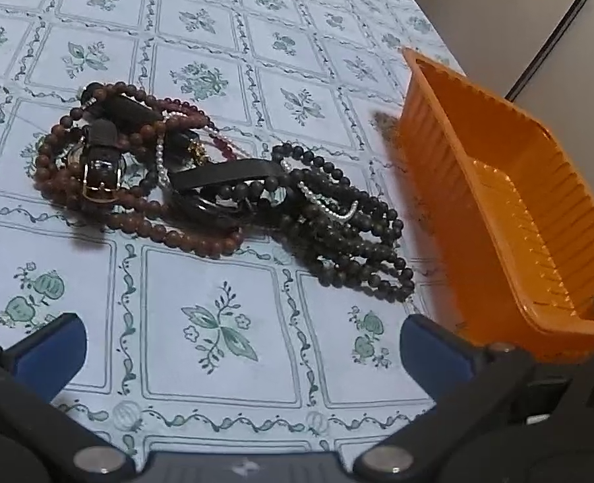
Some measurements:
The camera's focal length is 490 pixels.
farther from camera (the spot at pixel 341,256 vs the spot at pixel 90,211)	The spot at pixel 341,256
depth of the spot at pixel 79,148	23.8 centimeters
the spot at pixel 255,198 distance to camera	26.8 centimeters
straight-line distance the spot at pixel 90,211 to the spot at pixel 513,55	161.1 centimeters
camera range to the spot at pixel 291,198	27.6 centimeters
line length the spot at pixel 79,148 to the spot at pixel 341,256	15.7 centimeters
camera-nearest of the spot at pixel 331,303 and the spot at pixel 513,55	The spot at pixel 331,303
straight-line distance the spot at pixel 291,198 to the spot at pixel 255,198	2.2 centimeters
